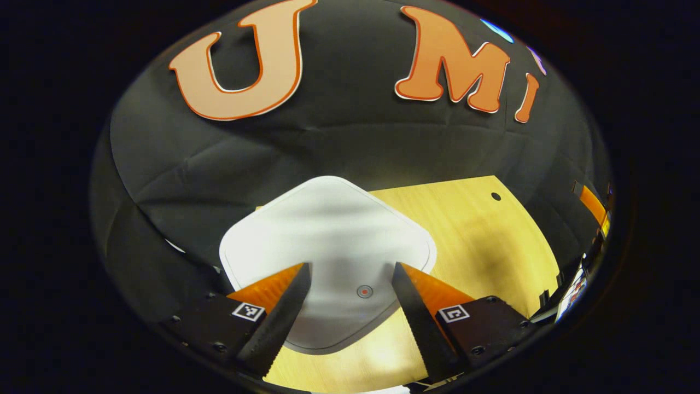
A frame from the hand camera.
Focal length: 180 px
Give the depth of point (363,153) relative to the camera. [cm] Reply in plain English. I'd estimate 41.7cm.
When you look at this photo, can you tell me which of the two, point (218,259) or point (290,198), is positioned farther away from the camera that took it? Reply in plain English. My answer is point (218,259).
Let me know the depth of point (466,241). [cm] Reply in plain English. I'd say 44.9cm.
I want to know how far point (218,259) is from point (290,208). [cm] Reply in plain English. roughly 63.7cm
